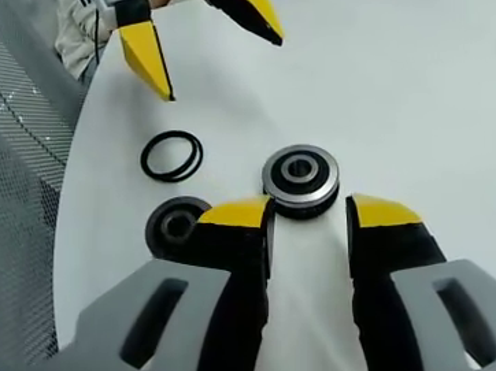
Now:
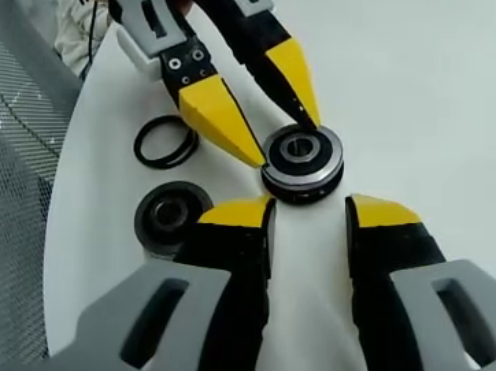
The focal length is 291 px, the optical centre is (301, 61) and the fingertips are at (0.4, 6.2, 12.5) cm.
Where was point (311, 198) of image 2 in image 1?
[309, 214]
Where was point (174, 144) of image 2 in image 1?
[181, 159]
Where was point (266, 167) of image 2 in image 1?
[267, 185]
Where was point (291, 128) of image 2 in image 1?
[291, 148]
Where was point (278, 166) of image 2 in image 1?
[279, 185]
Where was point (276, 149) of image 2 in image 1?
[277, 169]
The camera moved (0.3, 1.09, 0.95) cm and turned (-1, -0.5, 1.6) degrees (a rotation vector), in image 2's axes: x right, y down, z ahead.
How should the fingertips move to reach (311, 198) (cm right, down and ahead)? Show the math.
In image 1: (309, 214)
Lens distortion: too large to triangulate
Estimated depth ~ 12.6 cm
Right of the camera ~ 0.4 cm
Down from the camera ~ 6.4 cm
From the fingertips = (right, down, depth) - fingertips = (0.4, 6.4, 12.6) - (0.4, 6.2, 12.5) = (0.0, 0.2, 0.1) cm
Would closing now pinch that exact spot? yes
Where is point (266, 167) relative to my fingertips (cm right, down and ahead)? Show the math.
In image 1: (267, 185)
Lens distortion: too large to triangulate
Estimated depth ~ 13.3 cm
Right of the camera ~ -1.7 cm
Down from the camera ~ 5.1 cm
From the fingertips = (right, down, depth) - fingertips = (-1.7, 5.1, 13.3) - (0.4, 6.2, 12.5) = (-2.1, -1.1, 0.8) cm
Would closing now pinch that exact spot? maybe
